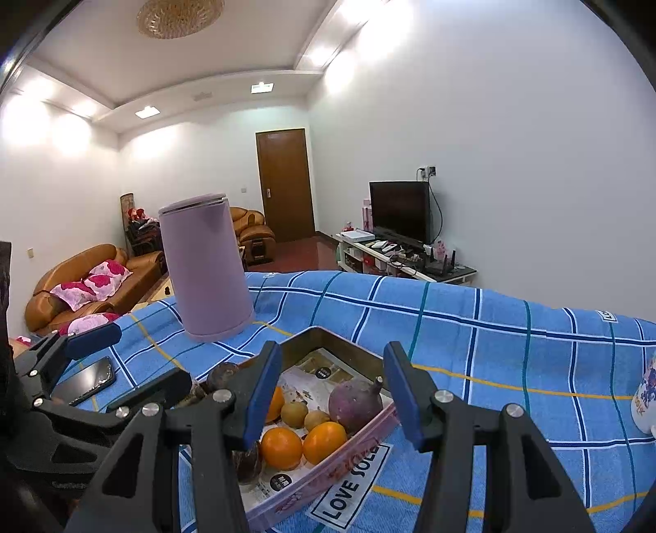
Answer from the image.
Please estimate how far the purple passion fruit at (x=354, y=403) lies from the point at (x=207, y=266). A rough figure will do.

284 mm

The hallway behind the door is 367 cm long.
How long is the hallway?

The hallway is 367 cm long.

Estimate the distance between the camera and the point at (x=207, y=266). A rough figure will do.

345 mm

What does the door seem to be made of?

It seems to be made of wood.

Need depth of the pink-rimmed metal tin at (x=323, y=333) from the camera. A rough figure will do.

309 mm

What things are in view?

Fruit, a box, a tall container, a cloth, sofas, cushions, a TV, a door.

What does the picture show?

A robot gripper's view of a living room, with a box of fruit and a tall pinkish-purple container on a blue plaid cloth.

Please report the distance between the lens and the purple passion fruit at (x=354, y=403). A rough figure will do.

195 mm

